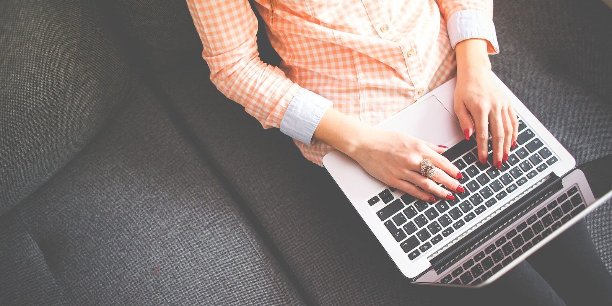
Q: I need the length of the laptop keyboard at pixel <467, 204>. [cm] Just the number.
A: 25.5
Q: Any idea how far the laptop keyboard at pixel <467, 204> is from the light blue cuff at pixel <303, 115> in cm? Just the number.
A: 26.9
